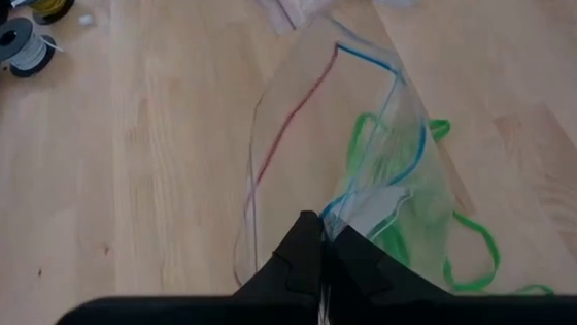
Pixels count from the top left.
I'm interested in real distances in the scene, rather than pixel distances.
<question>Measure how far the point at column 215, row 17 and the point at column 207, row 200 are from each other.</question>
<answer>22.0 centimeters.</answer>
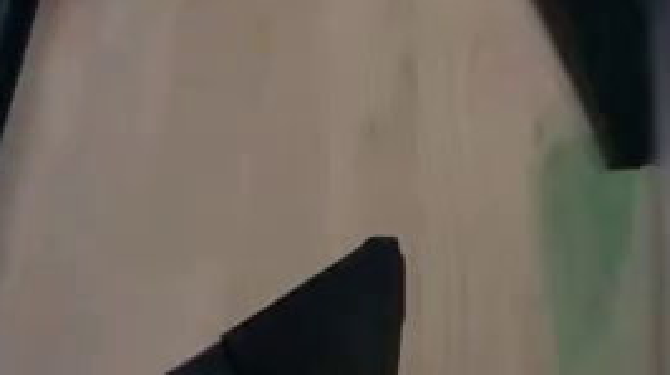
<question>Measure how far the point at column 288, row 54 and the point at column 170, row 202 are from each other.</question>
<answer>9.2 centimeters.</answer>
